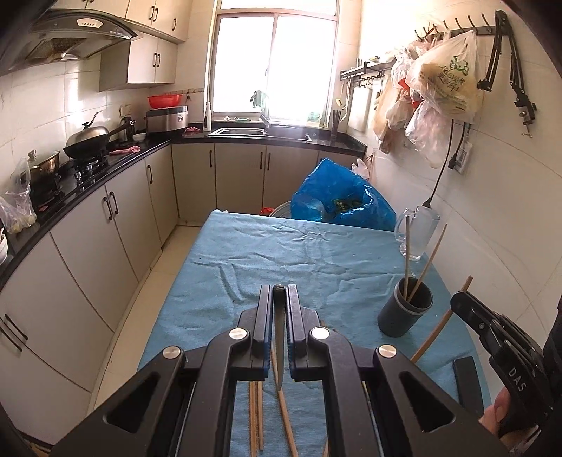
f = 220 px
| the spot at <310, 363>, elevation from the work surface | 269 millimetres |
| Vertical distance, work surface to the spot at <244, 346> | 264 millimetres |
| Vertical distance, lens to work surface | 344 millimetres |
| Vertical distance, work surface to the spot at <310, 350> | 267 millimetres |
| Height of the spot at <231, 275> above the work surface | 0 millimetres |
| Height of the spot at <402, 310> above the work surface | 79 millimetres |
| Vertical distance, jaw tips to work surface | 240 millimetres |
